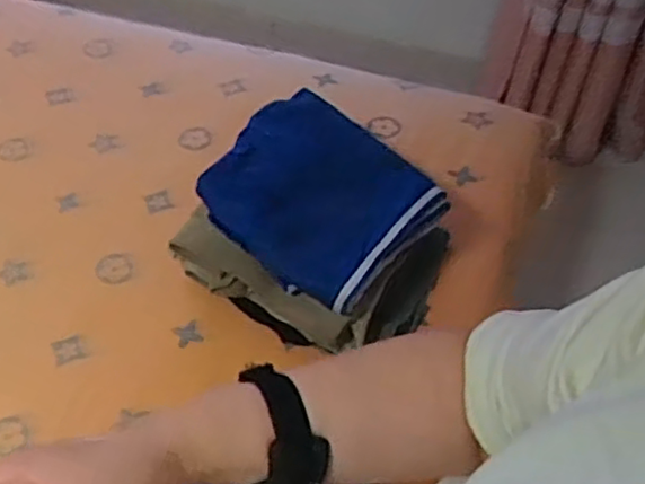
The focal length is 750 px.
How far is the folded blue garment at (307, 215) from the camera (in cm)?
101.0
